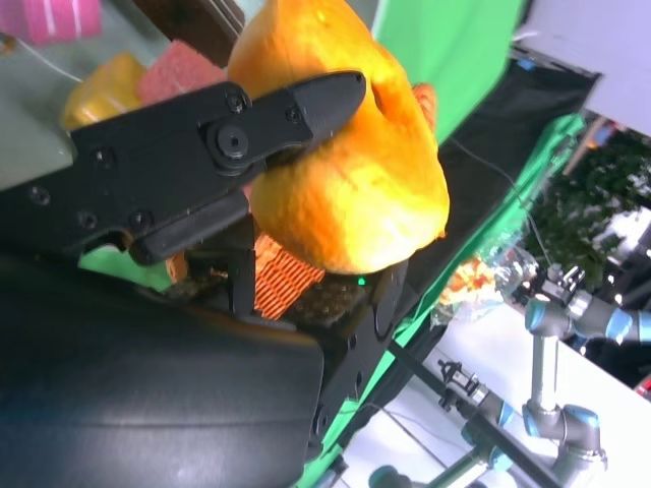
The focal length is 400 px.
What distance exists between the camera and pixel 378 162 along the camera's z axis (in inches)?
4.14

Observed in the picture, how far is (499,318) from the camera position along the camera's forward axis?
185.1cm

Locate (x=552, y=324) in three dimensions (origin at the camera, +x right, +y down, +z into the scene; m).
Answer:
(0.760, 0.278, 1.337)

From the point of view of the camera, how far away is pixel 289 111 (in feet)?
0.29

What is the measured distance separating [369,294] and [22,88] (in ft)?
0.63

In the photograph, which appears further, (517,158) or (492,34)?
(517,158)

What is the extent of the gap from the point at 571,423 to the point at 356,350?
5.431ft

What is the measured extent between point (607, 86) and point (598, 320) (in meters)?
2.05

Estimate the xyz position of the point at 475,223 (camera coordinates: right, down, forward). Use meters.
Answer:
(0.328, -0.045, 0.889)

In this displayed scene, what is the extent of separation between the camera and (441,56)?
0.47m

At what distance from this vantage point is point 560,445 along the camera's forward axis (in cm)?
140.9

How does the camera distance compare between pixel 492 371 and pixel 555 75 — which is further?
pixel 492 371

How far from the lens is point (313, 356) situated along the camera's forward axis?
79 mm

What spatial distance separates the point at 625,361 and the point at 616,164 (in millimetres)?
2403

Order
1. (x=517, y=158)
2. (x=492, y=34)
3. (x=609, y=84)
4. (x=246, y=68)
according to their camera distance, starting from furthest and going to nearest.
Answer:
(x=609, y=84) > (x=517, y=158) > (x=492, y=34) > (x=246, y=68)

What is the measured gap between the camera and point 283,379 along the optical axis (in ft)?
0.23

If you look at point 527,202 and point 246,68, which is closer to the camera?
point 246,68

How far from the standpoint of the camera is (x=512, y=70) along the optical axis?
1.01 m

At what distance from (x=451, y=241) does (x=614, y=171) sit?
3974 mm

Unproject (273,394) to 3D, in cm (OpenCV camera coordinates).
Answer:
(-1.0, 2.6, 6.9)

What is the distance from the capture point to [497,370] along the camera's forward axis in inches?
69.36

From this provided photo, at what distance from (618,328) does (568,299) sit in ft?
0.42

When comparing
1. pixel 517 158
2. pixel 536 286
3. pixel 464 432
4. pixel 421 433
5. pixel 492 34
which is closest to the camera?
pixel 492 34
